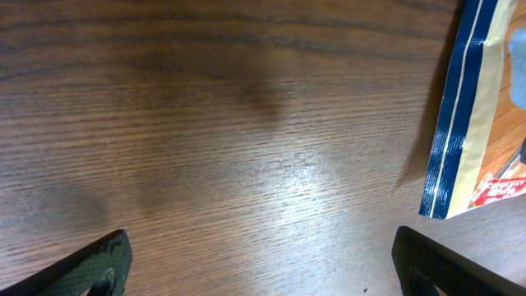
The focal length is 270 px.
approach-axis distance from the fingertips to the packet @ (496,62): 7 cm
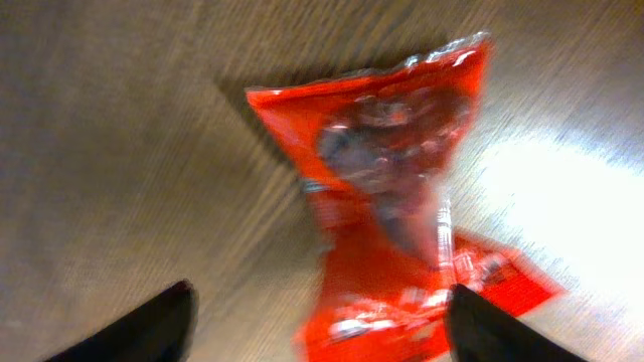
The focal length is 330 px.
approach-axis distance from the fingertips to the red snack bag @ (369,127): 8 cm
